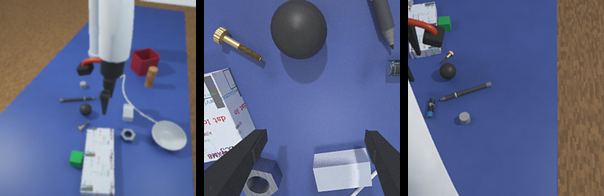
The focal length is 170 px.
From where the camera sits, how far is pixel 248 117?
188mm

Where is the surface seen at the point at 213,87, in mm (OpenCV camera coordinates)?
(-71, -8, 154)

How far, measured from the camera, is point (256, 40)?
0.540 ft

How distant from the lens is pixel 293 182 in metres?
0.216

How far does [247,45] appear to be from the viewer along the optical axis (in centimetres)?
16.7

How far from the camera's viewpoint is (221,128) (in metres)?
0.167

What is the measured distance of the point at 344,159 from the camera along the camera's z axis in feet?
0.582

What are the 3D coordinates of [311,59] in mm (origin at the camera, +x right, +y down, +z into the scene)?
(9, -36, 163)

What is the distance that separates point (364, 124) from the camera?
0.177 metres

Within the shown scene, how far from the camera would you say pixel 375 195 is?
20.8cm

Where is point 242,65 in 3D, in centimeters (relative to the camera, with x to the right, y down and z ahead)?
(-5.5, -3.1, 17.4)

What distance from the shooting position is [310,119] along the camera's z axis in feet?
0.604
